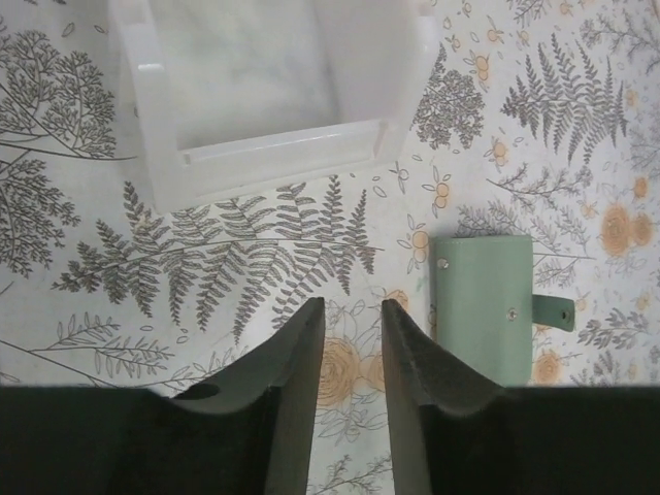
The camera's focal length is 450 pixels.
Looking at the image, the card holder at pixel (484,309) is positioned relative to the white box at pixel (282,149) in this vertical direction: down.
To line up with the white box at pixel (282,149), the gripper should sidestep left.
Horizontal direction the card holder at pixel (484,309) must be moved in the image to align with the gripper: left.
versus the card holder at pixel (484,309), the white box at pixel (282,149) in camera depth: closer
